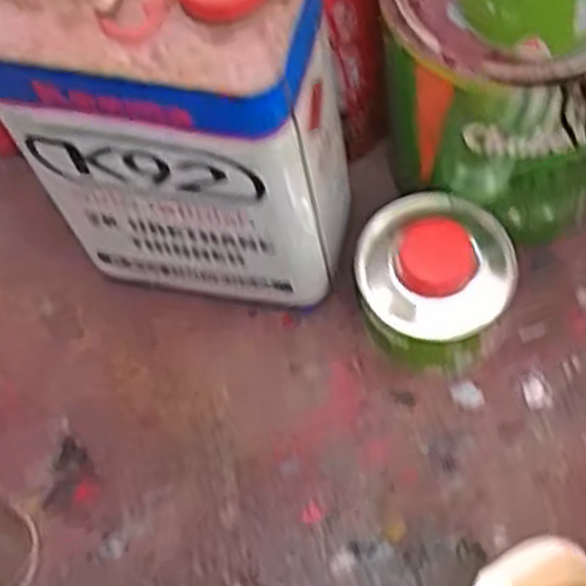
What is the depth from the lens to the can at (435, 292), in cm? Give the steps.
Edges: (437, 191), (439, 369)
True size across the line of sight ≈ 11.8 cm
Size in pixels = √((439 − 437)² + (369 − 191)²) = 178 px
Focal length ≈ 1000 px
Depth = focal length × true size / size in pixels = 1000 × 11.8 / 178 = 66.3 cm
